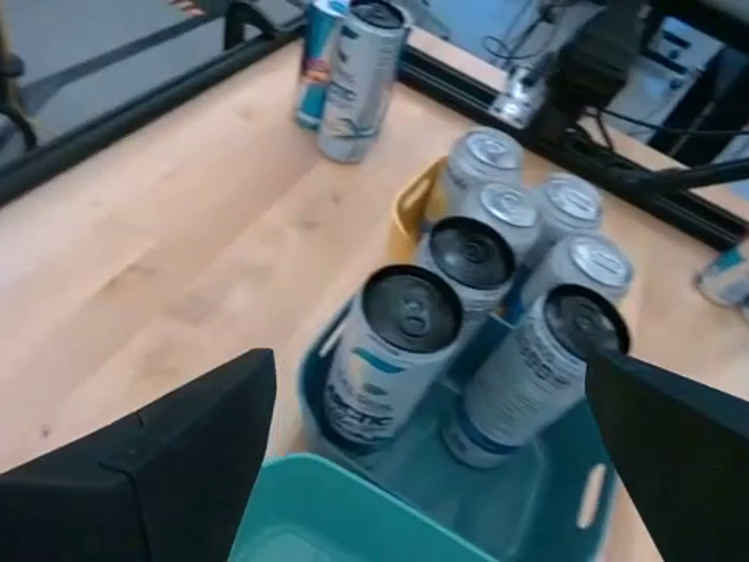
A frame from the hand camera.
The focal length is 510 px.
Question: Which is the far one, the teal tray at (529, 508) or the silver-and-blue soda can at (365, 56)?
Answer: Probably the silver-and-blue soda can.

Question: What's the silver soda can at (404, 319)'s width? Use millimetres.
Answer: I'd say 52 millimetres.

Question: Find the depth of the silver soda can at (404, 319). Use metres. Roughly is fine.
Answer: The depth is 0.25 metres.

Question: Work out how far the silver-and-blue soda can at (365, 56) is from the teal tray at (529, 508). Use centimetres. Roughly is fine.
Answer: Approximately 40 centimetres.

